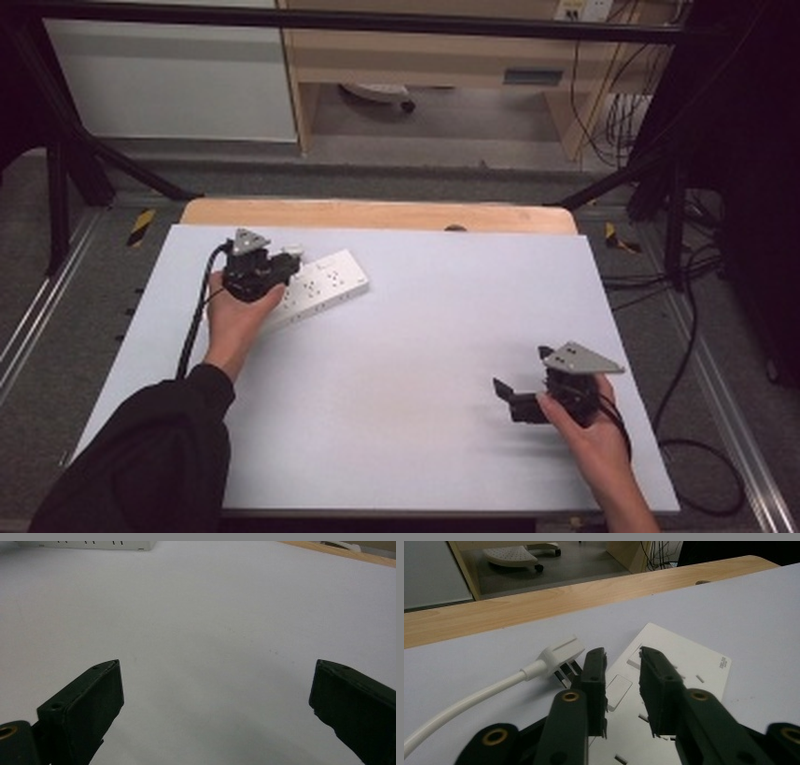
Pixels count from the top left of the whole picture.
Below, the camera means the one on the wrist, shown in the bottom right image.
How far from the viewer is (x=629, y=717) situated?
0.448ft

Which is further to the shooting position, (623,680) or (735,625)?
(735,625)

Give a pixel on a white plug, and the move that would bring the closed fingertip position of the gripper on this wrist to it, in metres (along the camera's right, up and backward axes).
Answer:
(560, 653), offset (-0.042, 0.007, -0.043)

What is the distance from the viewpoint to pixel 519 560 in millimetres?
1481

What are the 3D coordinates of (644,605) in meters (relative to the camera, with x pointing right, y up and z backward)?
(0.056, 0.063, -0.271)

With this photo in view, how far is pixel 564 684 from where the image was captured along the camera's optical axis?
0.551ft

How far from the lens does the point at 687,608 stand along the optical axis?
0.274 metres

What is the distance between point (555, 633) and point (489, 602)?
13.7cm

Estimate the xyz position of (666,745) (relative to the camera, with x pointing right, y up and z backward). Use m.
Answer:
(0.040, -0.058, -0.125)

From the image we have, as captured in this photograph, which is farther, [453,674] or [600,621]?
[600,621]

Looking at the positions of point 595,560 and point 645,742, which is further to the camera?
point 595,560

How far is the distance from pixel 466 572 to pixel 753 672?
4.412 feet

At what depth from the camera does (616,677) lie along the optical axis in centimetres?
15.7

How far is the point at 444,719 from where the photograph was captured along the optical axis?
4.39 inches

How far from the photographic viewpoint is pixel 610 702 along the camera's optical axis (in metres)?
0.140

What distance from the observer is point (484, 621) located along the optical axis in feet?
0.850

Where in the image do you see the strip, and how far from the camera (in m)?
(684, 667), 0.170 m

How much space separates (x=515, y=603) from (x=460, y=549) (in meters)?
1.053

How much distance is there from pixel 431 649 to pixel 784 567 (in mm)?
585
